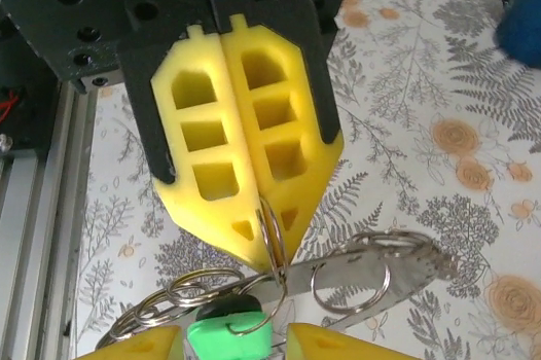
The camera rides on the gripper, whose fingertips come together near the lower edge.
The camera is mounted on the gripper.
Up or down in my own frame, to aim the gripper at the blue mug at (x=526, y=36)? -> Up
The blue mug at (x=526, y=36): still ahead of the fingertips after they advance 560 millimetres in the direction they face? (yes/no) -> No
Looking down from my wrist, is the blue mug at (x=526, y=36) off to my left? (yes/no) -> No
